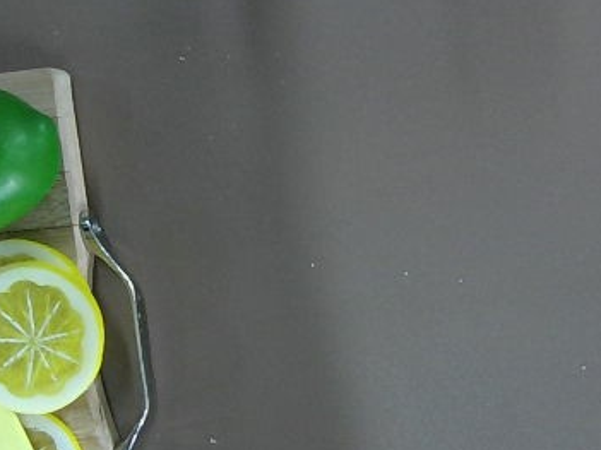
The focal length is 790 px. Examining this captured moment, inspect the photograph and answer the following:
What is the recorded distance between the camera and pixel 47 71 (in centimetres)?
32.2

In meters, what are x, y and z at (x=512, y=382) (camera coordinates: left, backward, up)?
(-0.088, -0.331, -0.066)

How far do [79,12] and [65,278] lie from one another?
4.39 inches

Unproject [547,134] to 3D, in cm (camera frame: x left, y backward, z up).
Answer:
(-10.0, -31.7, 3.7)

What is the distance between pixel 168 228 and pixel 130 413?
0.083 meters

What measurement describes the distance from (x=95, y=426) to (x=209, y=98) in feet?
0.479

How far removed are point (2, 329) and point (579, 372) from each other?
234mm

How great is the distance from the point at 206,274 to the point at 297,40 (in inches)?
4.17

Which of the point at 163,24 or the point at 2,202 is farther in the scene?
the point at 163,24

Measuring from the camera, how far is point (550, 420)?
331mm

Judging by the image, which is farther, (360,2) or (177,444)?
(177,444)

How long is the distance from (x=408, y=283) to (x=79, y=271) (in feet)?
0.448

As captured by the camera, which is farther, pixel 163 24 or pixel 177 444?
pixel 177 444

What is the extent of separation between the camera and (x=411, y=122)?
32.2 cm

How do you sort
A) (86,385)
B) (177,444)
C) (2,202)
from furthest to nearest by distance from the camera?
(177,444) > (86,385) > (2,202)

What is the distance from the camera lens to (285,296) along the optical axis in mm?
337

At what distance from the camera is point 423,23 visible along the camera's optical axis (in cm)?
31.7

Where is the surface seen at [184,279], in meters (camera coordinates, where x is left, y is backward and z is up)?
(0.050, -0.341, -0.023)

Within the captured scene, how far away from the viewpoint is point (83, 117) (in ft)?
1.106

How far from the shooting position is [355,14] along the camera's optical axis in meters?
0.319

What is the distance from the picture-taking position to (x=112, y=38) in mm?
331

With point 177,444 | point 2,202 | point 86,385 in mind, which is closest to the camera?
point 2,202

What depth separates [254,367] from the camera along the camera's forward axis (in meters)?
0.342
